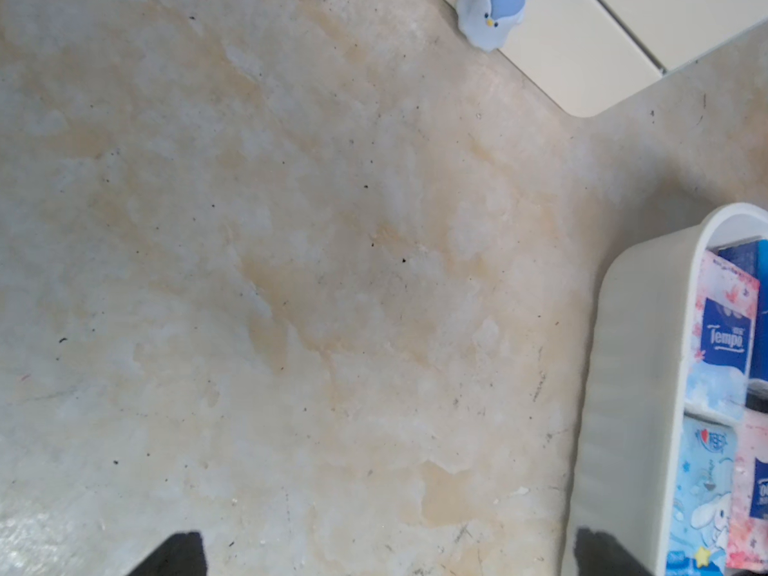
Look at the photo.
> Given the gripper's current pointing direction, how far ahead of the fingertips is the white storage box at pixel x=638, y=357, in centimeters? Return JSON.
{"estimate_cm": 11.6}
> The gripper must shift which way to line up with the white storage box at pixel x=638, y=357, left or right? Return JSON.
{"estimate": "right"}
